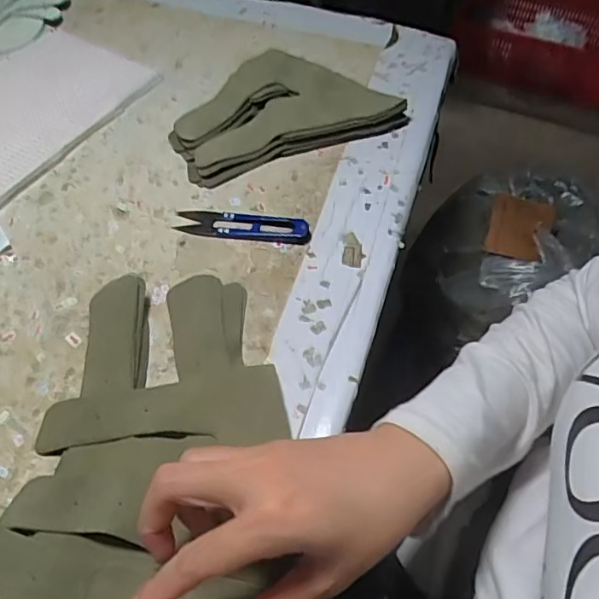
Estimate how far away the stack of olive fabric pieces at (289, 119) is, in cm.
48.2
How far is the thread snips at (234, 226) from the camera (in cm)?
41.3
